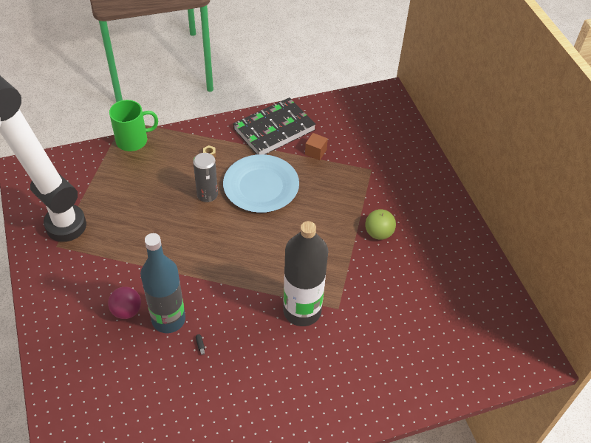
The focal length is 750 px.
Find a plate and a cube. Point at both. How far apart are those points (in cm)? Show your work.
Plate: pixel (261, 183), depth ≈ 193.5 cm
Cube: pixel (316, 146), depth ≈ 196.6 cm
Offset across the image ≈ 17.4 cm
Depth offset = 196.6 − 193.5 = 3.1 cm
Distance = √(offset across the image² + depth offset²) = √(17.4² + 3.1²) = 17.7 cm
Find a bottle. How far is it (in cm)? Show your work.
Pixel: (304, 276)
Edge pixels: (284, 272), (325, 274)
Size in the image = √((325 − 284)² + (274 − 272)²) = 41 px
True size ≈ 8.4 cm
Distance from the camera = focal length × true size / size in the image = 750 × 8.4 / 41 = 153.7 cm
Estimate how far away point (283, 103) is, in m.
2.092
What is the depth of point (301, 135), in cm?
204.6
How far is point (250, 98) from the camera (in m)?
3.167
